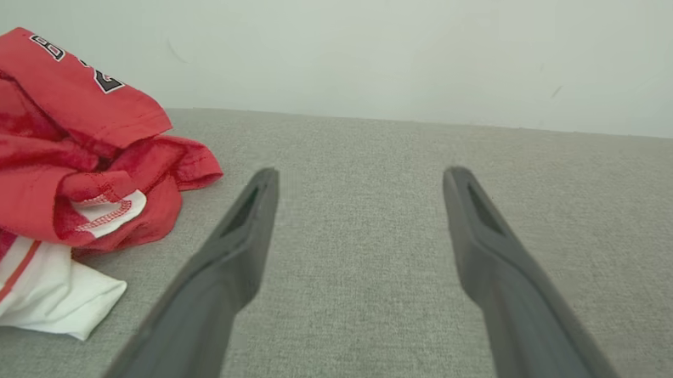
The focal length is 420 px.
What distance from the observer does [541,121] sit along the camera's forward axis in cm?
60.7

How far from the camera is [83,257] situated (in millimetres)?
254

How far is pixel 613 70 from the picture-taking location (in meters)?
0.56

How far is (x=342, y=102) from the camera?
0.61m

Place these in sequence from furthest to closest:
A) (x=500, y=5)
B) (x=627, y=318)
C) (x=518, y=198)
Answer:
(x=500, y=5) → (x=518, y=198) → (x=627, y=318)

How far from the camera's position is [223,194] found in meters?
0.31

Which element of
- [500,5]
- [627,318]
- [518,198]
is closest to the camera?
[627,318]

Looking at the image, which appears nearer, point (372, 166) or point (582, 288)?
point (582, 288)

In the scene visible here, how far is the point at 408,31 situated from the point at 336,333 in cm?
45.2

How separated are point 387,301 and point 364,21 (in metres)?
0.43

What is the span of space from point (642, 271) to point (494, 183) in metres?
0.11

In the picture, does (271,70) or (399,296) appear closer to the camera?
(399,296)

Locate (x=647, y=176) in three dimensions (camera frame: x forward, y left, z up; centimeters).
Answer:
(35.4, -27.6, 1.0)

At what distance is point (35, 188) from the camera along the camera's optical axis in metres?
0.22

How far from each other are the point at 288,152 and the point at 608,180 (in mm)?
276

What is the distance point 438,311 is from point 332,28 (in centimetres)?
43.9

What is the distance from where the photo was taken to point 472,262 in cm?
8.5

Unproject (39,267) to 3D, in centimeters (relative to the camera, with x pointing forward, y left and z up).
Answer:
(21.4, 14.8, -3.9)

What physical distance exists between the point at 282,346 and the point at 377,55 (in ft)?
1.49

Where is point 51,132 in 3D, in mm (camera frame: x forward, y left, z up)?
(260, 179, 35)

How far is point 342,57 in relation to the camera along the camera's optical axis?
57.4 centimetres

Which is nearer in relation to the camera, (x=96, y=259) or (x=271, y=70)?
(x=96, y=259)

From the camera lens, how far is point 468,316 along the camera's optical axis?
0.22 m
